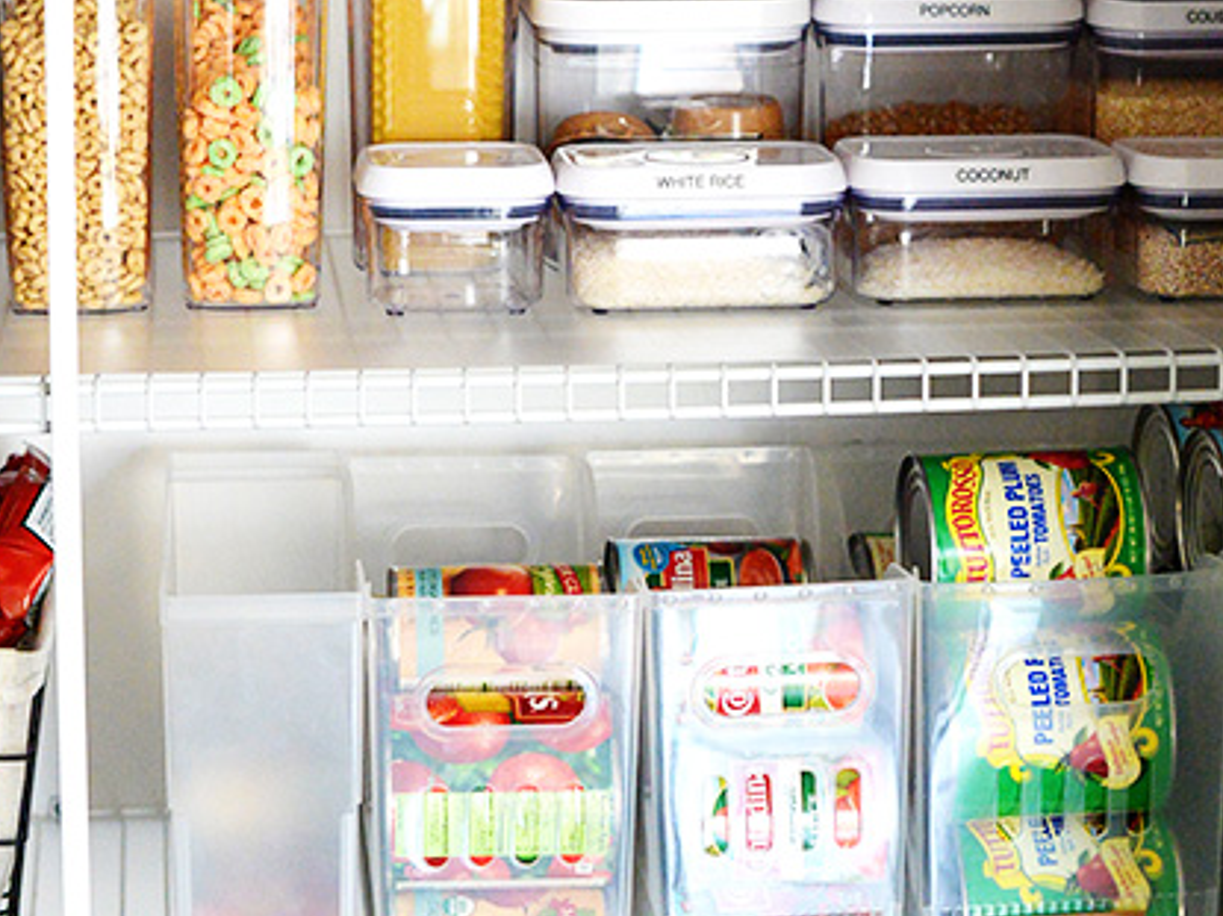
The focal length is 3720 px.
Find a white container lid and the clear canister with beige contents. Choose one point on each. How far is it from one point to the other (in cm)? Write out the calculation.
White container lid: at (982, 172), depth ≈ 195.2 cm
Clear canister with beige contents: at (98, 39), depth ≈ 189.1 cm
Gap across the image ≈ 45.8 cm
Depth gap = 195.2 - 189.1 = 6.1 cm
Total distance = √(gap across the image² + depth gap²) = √(45.8² + 6.1²) = 46.2 cm
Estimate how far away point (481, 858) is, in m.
1.840
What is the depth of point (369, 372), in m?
1.817
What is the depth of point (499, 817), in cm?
184.0
